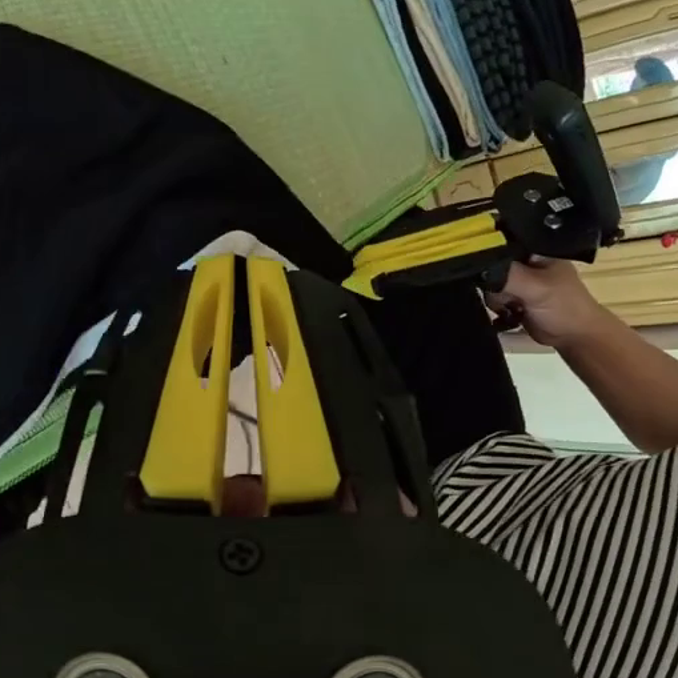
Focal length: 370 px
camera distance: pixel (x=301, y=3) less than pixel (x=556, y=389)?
Yes
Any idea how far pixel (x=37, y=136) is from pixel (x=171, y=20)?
~17.7 centimetres
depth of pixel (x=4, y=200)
~14.7 centimetres
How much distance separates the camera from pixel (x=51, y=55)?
~14.9 centimetres
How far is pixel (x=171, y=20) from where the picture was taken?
~22.6 centimetres
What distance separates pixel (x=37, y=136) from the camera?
~15.6 centimetres
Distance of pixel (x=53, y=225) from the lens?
~17.1 centimetres
